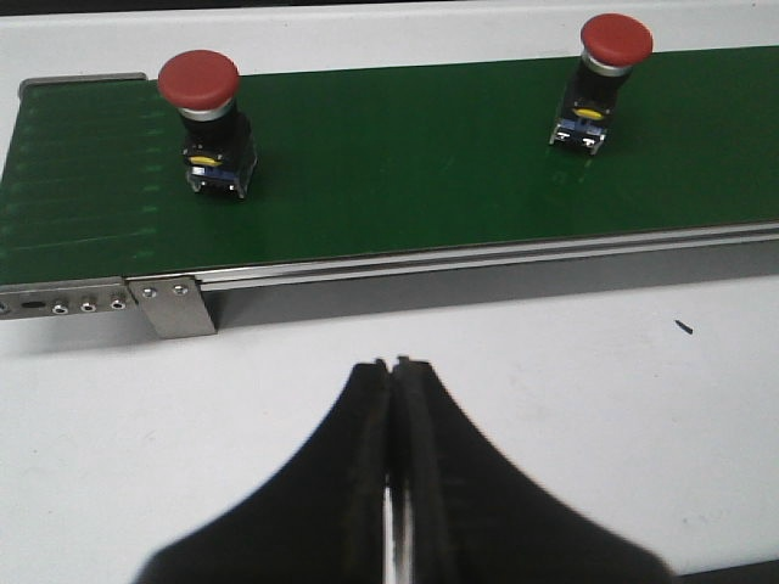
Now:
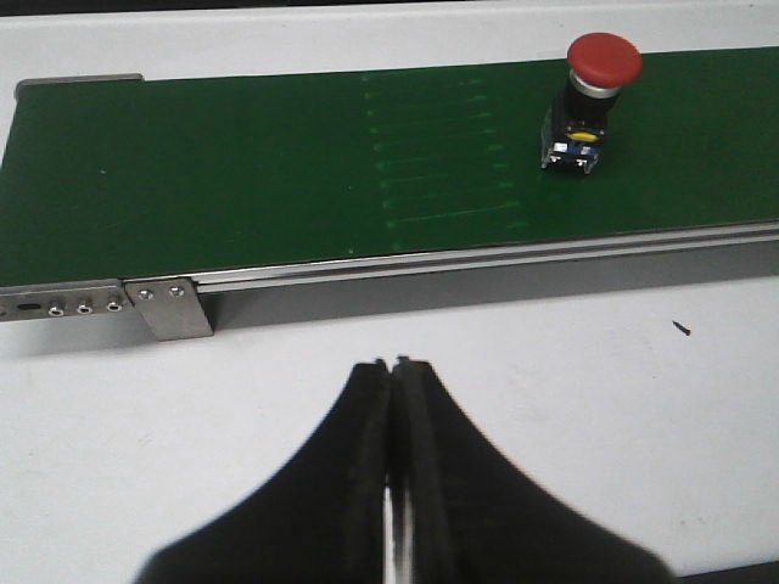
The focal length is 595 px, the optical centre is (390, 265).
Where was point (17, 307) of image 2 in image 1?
[21, 305]
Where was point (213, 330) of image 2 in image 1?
[216, 328]
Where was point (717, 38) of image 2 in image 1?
[719, 37]
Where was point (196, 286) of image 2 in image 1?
[200, 284]
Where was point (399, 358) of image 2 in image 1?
[399, 358]
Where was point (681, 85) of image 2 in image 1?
[683, 84]
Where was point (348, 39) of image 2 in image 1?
[350, 38]
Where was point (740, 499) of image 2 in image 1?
[743, 497]
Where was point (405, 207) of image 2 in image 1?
[408, 205]
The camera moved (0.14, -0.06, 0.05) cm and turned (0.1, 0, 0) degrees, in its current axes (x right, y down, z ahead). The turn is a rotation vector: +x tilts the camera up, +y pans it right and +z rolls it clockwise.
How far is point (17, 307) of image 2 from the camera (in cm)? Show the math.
In image 1: (21, 305)
Lens distortion: small
Without the rotation = (21, 305) rotated by (-0.1, 0, 0) degrees = (21, 306)
Parallax in x = 21 - 17 = 4 px, too small to triangulate
Depth ≈ 30.9 cm
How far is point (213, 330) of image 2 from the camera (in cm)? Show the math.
In image 1: (216, 328)
Lens distortion: small
Without the rotation = (216, 328) rotated by (-0.1, 0, 0) degrees = (216, 329)
Parallax in x = 216 - 213 = 3 px, too small to triangulate
Depth ≈ 37.4 cm
